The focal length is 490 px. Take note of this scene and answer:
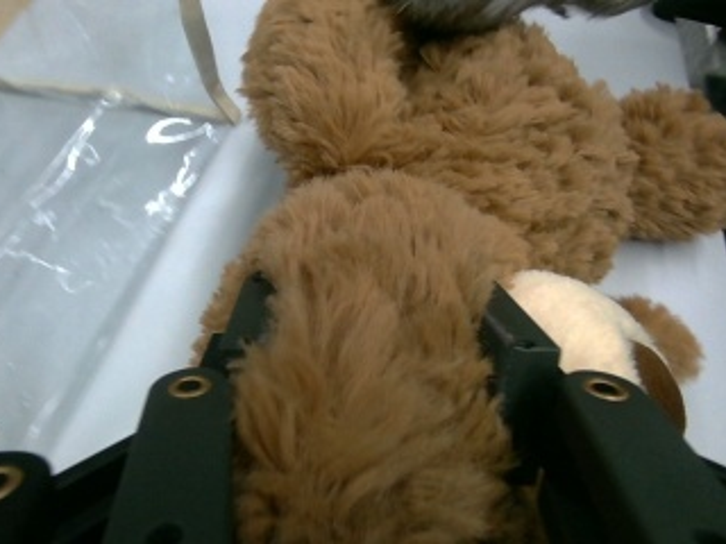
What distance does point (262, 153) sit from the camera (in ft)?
0.985

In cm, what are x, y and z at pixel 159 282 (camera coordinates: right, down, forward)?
(-10.8, 0.5, 25.4)

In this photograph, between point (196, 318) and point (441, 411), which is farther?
point (196, 318)

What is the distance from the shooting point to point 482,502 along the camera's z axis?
0.071 m

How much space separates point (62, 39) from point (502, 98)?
342 millimetres

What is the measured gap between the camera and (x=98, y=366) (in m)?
0.229

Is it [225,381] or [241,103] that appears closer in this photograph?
[225,381]

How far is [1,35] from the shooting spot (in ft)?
1.151

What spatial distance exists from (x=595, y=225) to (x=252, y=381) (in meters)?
0.160

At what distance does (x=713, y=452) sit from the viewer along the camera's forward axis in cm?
21.8

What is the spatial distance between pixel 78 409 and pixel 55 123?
19.9 centimetres

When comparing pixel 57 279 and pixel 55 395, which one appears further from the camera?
pixel 57 279

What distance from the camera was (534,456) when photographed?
0.076 metres

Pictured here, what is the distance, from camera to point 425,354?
0.080 m

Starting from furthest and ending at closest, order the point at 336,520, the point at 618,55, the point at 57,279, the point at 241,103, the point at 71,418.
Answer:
the point at 618,55
the point at 241,103
the point at 57,279
the point at 71,418
the point at 336,520

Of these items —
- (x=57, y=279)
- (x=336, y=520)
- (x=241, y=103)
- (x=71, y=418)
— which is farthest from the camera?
(x=241, y=103)

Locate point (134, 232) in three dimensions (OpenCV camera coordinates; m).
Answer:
(-0.129, -0.022, 0.269)

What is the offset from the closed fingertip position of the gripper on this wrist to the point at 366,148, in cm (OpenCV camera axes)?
(0.1, -5.1, 5.9)

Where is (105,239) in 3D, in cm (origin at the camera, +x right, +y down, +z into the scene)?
(-14.5, -1.9, 26.6)

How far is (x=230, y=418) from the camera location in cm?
6.3

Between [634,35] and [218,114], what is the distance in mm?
295

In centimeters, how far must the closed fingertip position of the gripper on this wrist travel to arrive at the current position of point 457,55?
12.1

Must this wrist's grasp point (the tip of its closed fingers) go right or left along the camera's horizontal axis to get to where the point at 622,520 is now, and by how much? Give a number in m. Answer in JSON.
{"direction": "right", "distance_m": 0.025}

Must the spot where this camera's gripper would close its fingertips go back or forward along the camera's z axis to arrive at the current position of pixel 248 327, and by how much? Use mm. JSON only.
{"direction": "back", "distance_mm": 34}

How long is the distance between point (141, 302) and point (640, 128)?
255mm

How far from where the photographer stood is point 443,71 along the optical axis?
18.7 centimetres
